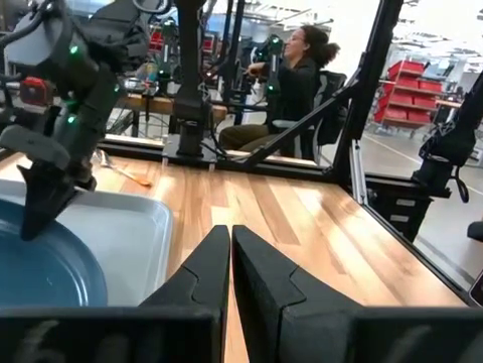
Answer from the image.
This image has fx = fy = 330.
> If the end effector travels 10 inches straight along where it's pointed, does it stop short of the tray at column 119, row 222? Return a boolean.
True
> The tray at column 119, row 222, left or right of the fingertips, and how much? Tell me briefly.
Around 5.3 inches left.
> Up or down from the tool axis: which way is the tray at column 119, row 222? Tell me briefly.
It's down in the gripper's frame.
